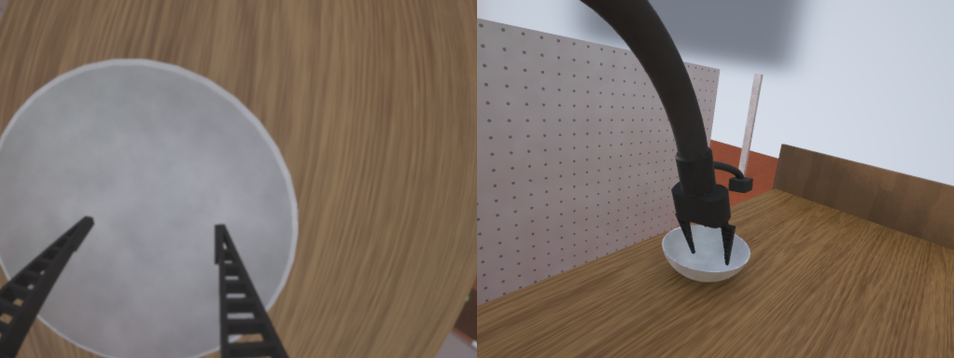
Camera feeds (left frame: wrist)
**Checking: how far is the spot at 205,231 from the bowl at 143,203? A rough figure will do.**
About 44 mm

**Estimate depth: the spot at 205,231. A rough figure will do.**
About 160 mm

**The spot at 409,244: less than 100 mm from camera?**
No

